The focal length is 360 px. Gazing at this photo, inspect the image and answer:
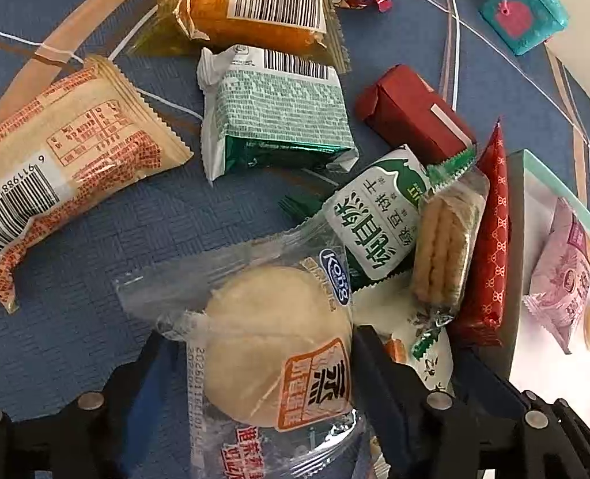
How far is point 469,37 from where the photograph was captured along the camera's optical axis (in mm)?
261

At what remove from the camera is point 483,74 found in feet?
0.820

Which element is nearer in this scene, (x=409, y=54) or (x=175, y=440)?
(x=175, y=440)

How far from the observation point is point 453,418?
70 mm

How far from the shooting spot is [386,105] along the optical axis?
0.562 ft

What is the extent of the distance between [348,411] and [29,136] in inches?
5.75

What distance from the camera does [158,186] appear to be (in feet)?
0.460

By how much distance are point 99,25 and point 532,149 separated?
1.089 feet

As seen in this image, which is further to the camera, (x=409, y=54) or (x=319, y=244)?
(x=409, y=54)

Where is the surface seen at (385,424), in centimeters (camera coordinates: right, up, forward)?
(2.4, -4.7, 8.1)

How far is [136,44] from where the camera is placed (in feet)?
0.482

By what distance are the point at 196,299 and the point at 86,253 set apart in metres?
0.057

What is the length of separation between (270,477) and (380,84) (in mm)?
183

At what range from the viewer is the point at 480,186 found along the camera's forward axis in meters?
0.132

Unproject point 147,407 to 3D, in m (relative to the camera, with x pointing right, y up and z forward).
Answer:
(-0.037, -0.044, 0.078)

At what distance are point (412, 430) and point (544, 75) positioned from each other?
0.453 m

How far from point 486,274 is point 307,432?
0.319 ft

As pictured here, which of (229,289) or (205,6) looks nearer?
(229,289)

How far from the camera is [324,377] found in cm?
10.4

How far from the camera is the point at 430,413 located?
73 mm

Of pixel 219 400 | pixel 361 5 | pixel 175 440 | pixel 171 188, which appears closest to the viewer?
pixel 219 400

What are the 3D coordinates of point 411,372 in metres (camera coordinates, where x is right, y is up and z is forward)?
(0.033, -0.037, 0.091)

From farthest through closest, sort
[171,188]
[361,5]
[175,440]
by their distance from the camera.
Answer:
[361,5] → [171,188] → [175,440]
